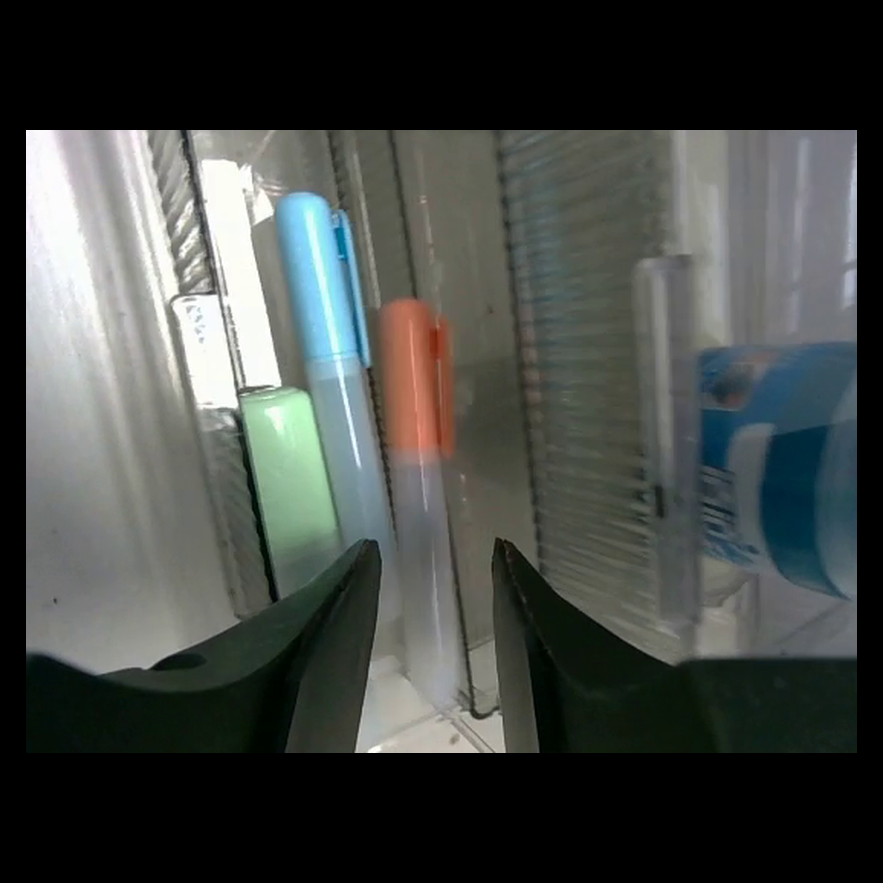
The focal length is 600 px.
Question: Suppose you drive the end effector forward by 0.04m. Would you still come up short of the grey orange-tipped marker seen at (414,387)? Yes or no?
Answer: yes

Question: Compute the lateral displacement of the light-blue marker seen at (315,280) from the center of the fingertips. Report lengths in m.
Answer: left by 0.030m

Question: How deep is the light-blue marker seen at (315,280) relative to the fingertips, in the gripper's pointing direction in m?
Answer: 0.050m

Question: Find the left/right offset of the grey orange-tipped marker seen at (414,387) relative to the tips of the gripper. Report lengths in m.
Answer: left by 0.008m

